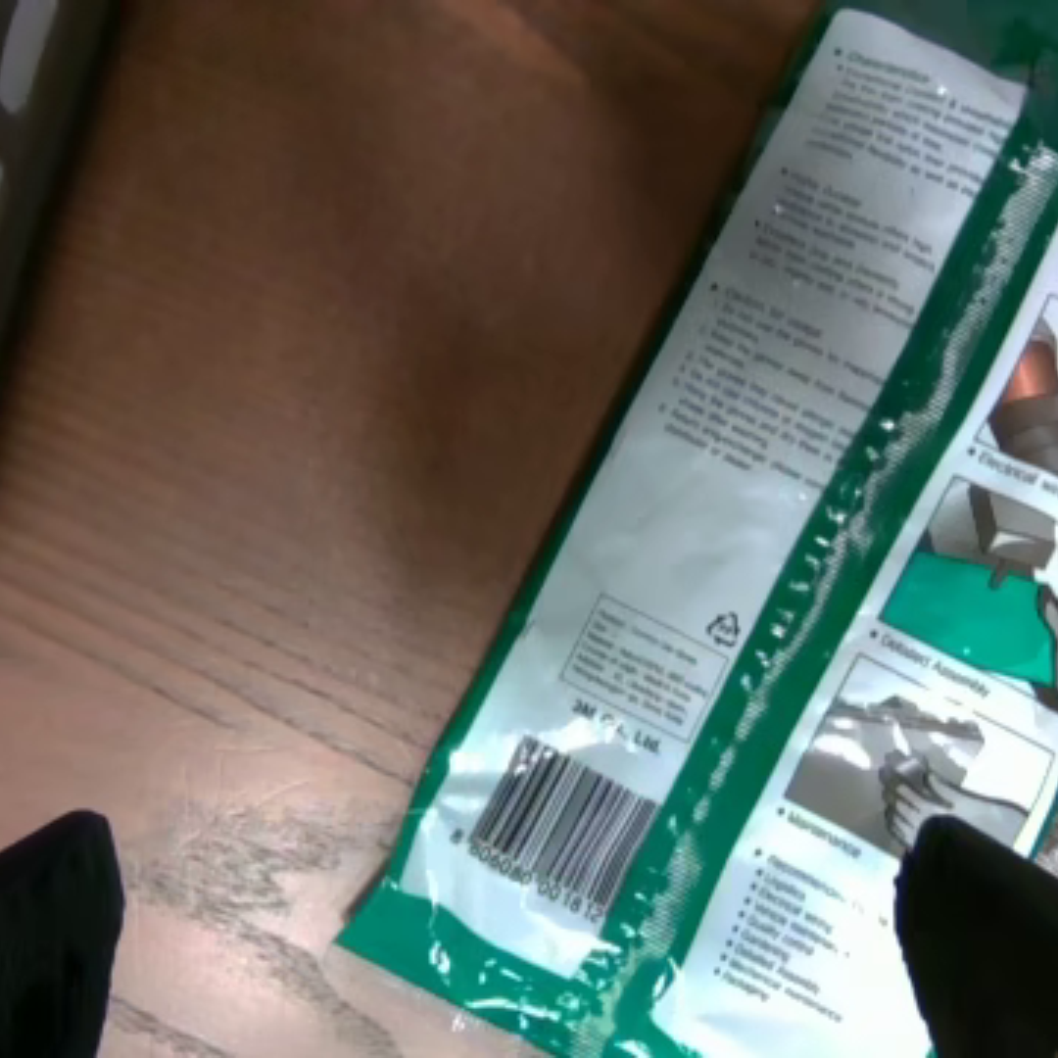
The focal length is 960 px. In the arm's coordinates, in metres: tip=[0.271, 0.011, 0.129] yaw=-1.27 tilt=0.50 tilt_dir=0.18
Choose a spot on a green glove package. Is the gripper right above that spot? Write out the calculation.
Green glove package: at (1009, 265)
Going straight down, the gripper lands at: (454, 705)
Offset right in the image ≈ 0.128 m
Offset up in the image ≈ 0.104 m
Image right, in the arm's axes = (cos(yaw), sin(yaw)) = (cos(-1.27), sin(-1.27)) = (0.296, -0.955)
Image up, in the arm's axes = (-sin(yaw), cos(yaw)) = (0.955, 0.296)
Move = offset right * image right + offset up * image up = 0.128 * (0.296, -0.955) + 0.104 * (0.955, 0.296) = (0.137, -0.091) m
Goal = tip + move = (0.271, 0.011) + (0.137, -0.091) = (0.408, -0.080) m
Distance to move = sqrt(0.137^2 + (-0.091)^2) = 0.164 m
Lined up (within 0.02 m)? 0.164 >= 0.02, so no
